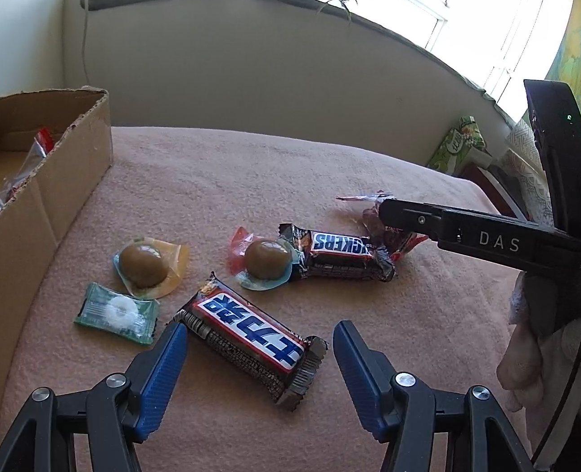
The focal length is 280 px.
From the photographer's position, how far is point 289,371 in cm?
11.7

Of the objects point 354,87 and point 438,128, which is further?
point 438,128

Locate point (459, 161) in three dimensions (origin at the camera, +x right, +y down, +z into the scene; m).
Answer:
(0.596, -0.264, 0.815)

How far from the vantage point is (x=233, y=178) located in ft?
0.721

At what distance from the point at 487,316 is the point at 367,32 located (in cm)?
67.6

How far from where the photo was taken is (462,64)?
4.395 ft

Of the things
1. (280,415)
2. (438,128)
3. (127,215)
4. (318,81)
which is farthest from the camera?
(438,128)

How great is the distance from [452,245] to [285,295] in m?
0.101

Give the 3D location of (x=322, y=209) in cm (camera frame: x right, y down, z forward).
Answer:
(2.7, -2.2, 22.8)

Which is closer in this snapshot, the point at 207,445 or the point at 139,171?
the point at 207,445

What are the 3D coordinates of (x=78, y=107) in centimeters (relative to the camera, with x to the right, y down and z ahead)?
(-16.2, -10.6, 15.3)

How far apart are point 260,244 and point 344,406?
0.343 feet

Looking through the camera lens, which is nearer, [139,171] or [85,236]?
[85,236]

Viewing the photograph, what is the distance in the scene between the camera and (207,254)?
6.46 inches

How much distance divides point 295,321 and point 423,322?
0.102m

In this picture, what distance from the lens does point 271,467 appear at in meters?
0.094

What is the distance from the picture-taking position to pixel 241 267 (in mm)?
162

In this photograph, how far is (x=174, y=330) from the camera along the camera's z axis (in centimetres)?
9.8

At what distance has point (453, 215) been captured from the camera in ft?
0.408

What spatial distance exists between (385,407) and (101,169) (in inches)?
8.82

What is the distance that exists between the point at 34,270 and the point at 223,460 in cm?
13.7

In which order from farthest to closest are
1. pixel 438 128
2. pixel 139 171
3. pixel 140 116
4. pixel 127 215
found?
pixel 438 128, pixel 140 116, pixel 139 171, pixel 127 215

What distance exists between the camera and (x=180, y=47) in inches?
18.69
